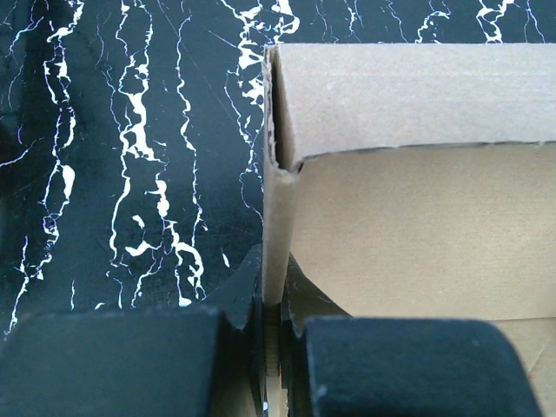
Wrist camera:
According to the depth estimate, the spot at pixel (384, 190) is 6 in from the camera.
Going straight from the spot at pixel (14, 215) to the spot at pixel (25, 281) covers 2 in.
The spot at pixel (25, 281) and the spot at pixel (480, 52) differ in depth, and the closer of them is the spot at pixel (480, 52).
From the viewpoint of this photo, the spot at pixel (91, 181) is 10 in away.
